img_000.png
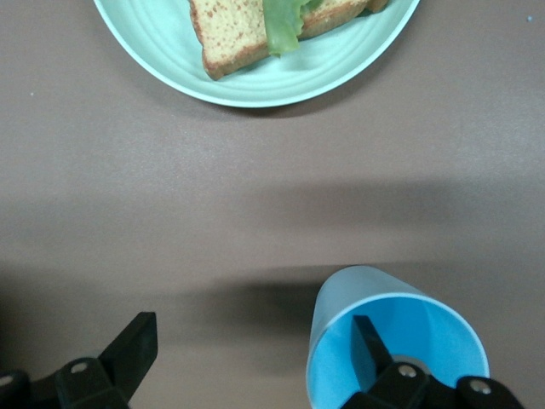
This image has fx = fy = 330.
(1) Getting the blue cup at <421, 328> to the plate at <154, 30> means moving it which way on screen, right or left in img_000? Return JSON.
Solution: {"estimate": "left"}
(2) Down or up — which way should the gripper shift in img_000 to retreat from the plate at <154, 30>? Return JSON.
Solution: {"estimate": "down"}
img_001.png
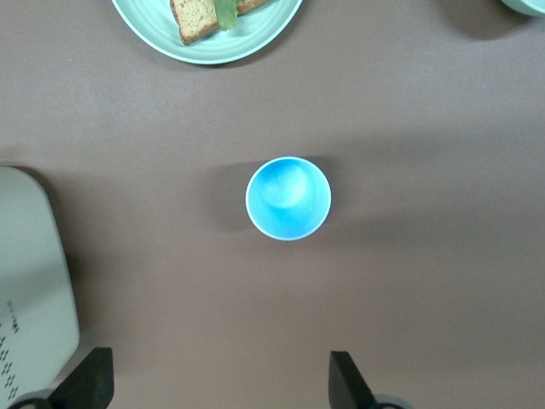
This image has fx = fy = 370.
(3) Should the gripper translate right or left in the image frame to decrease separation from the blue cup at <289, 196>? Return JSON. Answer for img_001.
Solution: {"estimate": "right"}
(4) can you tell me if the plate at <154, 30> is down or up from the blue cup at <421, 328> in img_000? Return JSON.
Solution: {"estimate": "up"}
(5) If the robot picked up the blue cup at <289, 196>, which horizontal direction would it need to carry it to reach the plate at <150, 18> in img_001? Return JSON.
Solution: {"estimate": "left"}
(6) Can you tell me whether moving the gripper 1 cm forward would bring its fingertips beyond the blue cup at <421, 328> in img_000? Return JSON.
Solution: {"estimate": false}
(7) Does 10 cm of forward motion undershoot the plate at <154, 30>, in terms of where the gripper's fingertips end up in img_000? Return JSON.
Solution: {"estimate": false}
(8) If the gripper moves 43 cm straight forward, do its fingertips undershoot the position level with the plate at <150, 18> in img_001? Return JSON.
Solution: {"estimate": false}
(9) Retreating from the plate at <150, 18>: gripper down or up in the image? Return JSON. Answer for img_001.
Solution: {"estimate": "down"}
